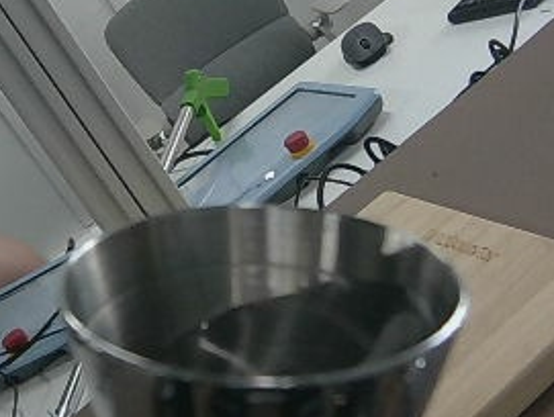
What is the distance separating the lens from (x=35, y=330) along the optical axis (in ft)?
3.60

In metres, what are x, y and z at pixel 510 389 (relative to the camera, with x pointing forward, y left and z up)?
(0.471, -0.108, -0.084)

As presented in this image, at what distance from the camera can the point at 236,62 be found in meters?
2.33

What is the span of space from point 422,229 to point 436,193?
0.234 feet

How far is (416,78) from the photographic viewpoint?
1182 mm

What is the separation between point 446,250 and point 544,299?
9.4 cm

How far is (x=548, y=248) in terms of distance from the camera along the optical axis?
539mm

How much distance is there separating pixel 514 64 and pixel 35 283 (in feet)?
2.31

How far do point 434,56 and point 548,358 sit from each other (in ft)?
2.60

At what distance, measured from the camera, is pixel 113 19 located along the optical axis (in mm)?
2261

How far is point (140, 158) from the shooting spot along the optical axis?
0.67 metres

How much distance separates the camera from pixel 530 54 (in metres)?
0.80

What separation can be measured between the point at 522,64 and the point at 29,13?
0.40 m

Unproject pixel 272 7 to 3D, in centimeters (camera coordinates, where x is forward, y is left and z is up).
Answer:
(236.6, 0.8, 50.5)

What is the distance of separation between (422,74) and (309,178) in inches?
8.97

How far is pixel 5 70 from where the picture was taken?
628 mm

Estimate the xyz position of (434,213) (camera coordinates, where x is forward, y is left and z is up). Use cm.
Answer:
(63.6, -10.1, -0.2)

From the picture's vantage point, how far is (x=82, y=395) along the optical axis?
3.101 ft
